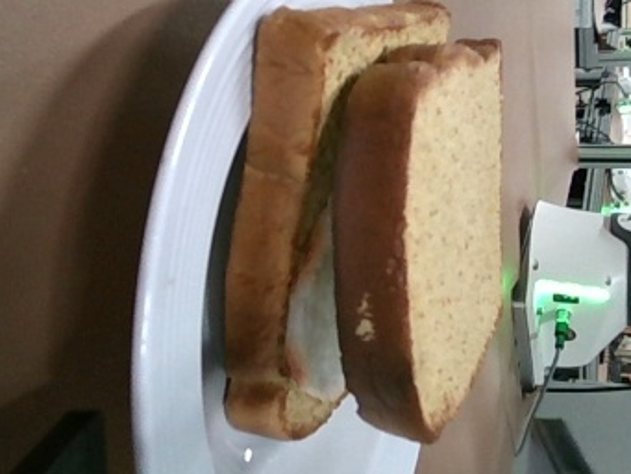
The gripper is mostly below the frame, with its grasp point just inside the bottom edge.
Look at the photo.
Q: How far must the fingertips go to be at the top slice near (419,230), in millimeters? Return JSON.
A: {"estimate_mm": 59}
Q: Tool tip moves 10 millimetres along its heading. Still short of the slice beneath near (289,215) afterwards? Return JSON.
A: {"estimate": true}
Q: Camera frame question: should the TCP go up or down to point at the slice beneath near (289,215)? Return JSON.
A: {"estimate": "up"}
Q: How far is the slice beneath near (289,215) displaced sideways from the gripper fingers, in millimeters? Return JSON. Positive means left.
A: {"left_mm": 9}
